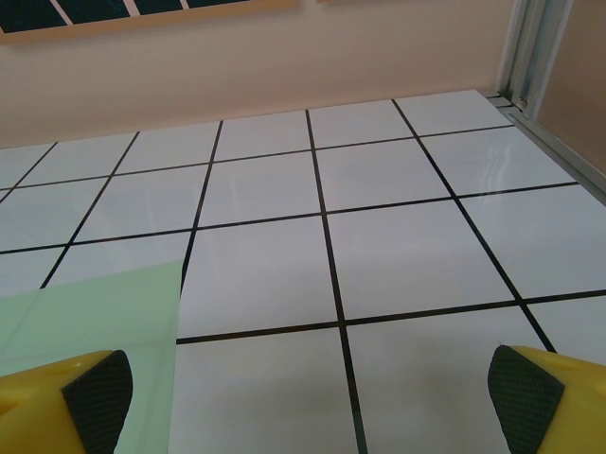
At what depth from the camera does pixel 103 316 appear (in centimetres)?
23.2

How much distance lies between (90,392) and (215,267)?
0.586 feet

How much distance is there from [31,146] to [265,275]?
382 mm

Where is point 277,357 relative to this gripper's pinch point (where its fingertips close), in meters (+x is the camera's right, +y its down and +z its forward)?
(-0.015, 0.033, 0.106)

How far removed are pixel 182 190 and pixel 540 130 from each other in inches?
13.33

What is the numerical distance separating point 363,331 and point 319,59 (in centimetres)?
34.1

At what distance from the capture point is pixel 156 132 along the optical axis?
43.4 cm

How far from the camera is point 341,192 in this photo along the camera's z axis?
30.6cm

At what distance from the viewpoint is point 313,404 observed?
0.582 feet

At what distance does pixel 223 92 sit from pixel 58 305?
302 mm

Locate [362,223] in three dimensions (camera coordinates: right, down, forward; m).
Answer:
(0.043, -0.005, 0.274)

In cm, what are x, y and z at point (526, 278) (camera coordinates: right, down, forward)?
(13.3, 2.8, 22.0)

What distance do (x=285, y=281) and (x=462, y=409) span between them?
12.0cm

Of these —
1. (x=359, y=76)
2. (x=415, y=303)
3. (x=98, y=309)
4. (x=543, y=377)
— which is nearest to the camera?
(x=543, y=377)

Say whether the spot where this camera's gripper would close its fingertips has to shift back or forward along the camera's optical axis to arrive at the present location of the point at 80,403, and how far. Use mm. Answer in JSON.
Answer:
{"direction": "back", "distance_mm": 19}

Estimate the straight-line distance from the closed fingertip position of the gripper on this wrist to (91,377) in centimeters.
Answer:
4.9

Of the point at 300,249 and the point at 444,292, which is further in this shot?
the point at 300,249

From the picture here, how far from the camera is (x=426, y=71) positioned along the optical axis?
444 mm

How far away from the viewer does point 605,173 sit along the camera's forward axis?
289 mm

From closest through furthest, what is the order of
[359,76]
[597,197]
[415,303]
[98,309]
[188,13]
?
[415,303] → [98,309] → [597,197] → [188,13] → [359,76]

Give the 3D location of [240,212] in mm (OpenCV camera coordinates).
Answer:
(-50, -15, 301)

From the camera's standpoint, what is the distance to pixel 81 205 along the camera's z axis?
333 mm

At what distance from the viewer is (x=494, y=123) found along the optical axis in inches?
14.48

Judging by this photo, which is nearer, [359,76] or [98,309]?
[98,309]

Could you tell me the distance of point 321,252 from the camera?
25.6 cm

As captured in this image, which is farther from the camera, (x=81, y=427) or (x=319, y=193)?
(x=319, y=193)

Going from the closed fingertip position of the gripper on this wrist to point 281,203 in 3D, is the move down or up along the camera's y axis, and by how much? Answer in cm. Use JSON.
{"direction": "up", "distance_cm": 5.6}
